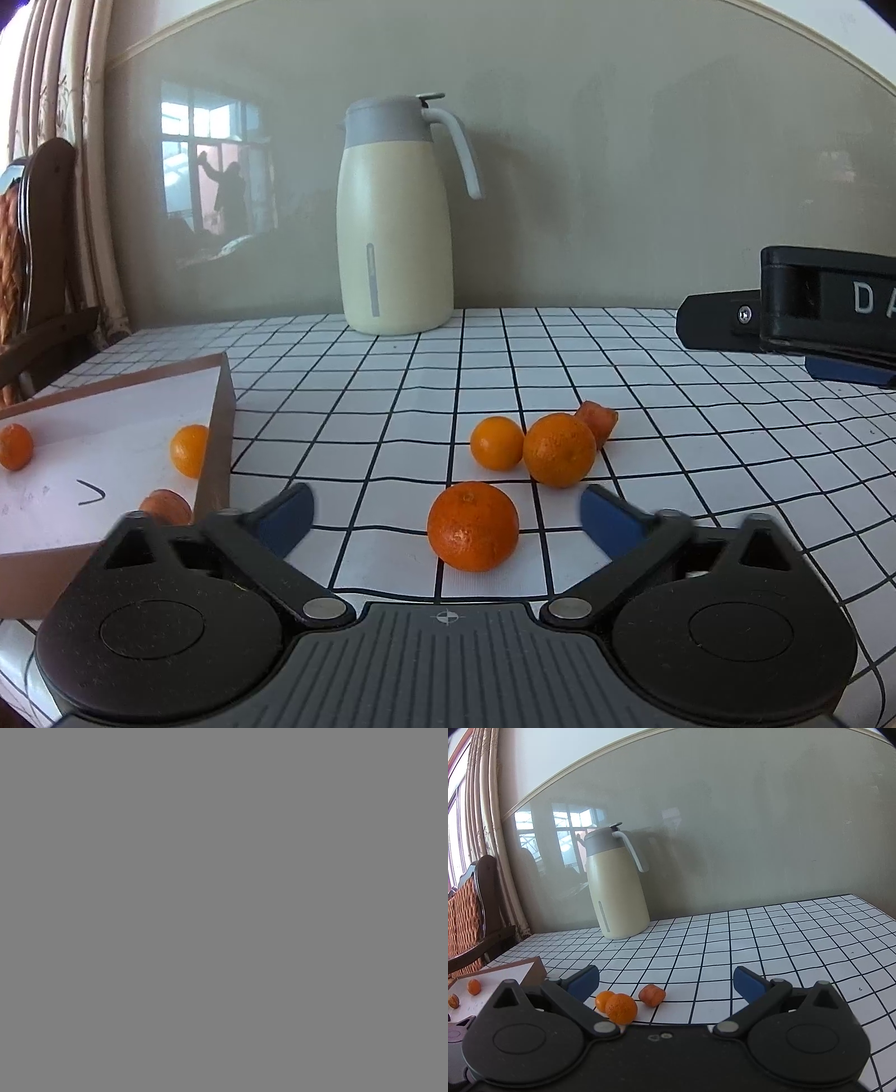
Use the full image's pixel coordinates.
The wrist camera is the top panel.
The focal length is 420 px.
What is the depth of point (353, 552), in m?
0.183
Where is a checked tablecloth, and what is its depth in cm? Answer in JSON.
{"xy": [700, 447], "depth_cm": 23.9}
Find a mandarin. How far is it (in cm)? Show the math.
Location: (473, 526)
Edges: (426, 527), (519, 527)
Apparent size = 519 - 426 = 93 px
Actual size ~ 3.9 cm
Depth = focal length * actual size / apparent size = 420 * 3.9 / 93 = 17.6 cm
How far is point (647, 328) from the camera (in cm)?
45.8
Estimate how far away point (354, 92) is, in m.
0.465
